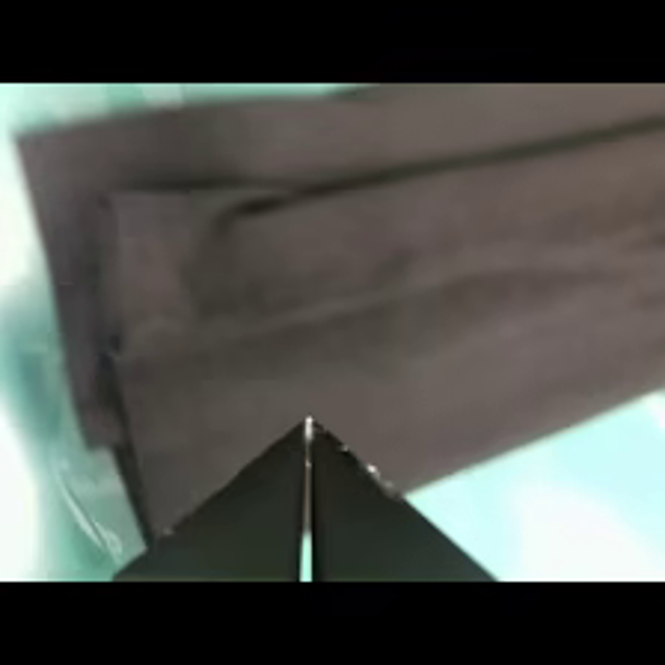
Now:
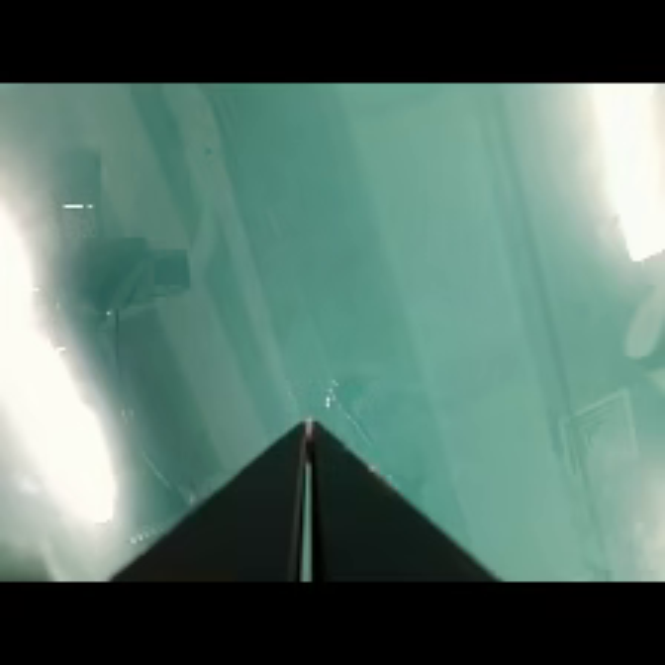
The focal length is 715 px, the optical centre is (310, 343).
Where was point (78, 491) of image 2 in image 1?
out of view
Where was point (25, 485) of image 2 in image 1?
out of view
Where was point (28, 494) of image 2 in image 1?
out of view
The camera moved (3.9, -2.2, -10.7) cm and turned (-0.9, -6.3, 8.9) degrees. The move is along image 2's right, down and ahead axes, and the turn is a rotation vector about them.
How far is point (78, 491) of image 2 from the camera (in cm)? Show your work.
In image 1: out of view, so can't triangulate
Estimated depth ≈ 36.3 cm
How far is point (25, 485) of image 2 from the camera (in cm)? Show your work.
In image 1: out of view, so can't triangulate
Estimated depth ≈ 35.7 cm
